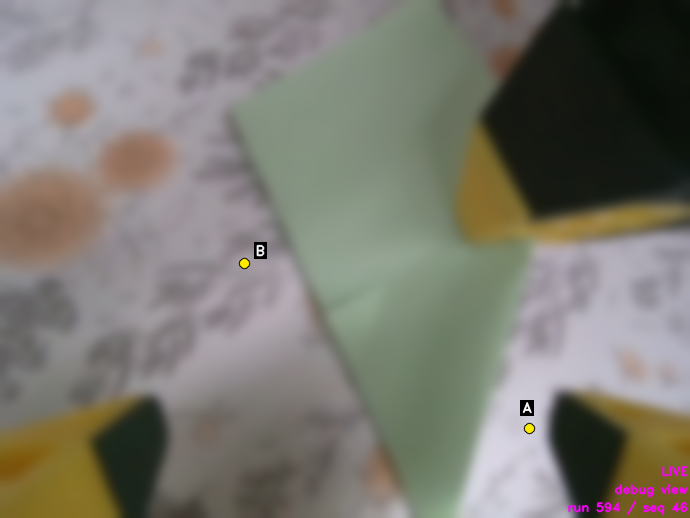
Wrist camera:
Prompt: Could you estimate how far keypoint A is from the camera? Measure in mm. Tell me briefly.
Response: Keypoint A sits 170 millimeters from the camera.

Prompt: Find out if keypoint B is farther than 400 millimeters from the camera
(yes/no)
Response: no

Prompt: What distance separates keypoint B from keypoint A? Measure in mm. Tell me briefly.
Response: Keypoint B and keypoint A sit about 135 millimeters from each other.

